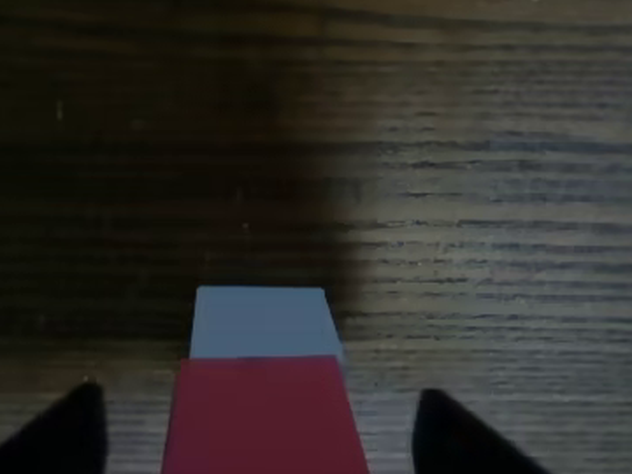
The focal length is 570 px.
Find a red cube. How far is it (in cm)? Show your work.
Location: (262, 453)
Edge pixels: (167, 441), (359, 441)
Size in pixels = 359 − 167 = 192 px
Actual size ≈ 2.5 cm
Distance = focal length × actual size ÷ size in pixels = 570 × 2.5 ÷ 192 = 7.4 cm
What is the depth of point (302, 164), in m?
0.108
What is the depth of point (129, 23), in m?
0.099
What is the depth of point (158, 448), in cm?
12.9
